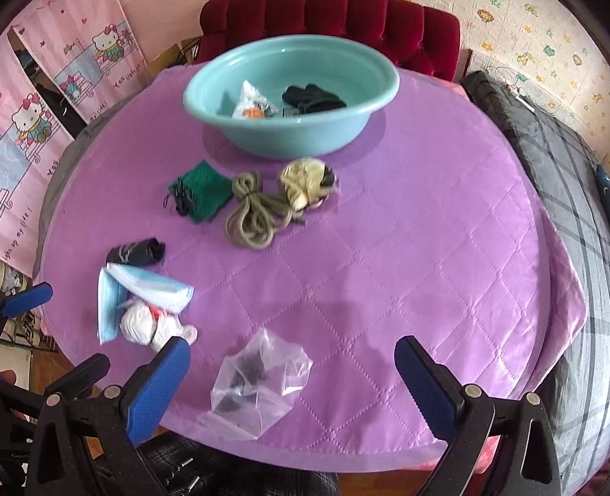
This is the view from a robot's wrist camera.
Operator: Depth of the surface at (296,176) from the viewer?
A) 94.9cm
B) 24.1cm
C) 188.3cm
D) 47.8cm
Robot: B)
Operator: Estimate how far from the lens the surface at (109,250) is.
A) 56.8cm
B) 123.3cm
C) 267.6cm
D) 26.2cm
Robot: D)
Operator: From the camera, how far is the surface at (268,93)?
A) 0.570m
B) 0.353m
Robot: B)
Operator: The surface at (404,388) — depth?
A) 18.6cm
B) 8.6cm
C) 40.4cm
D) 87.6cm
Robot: A)
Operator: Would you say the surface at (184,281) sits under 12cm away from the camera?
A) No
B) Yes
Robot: A)
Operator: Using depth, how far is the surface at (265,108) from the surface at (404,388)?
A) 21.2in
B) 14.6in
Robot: B)
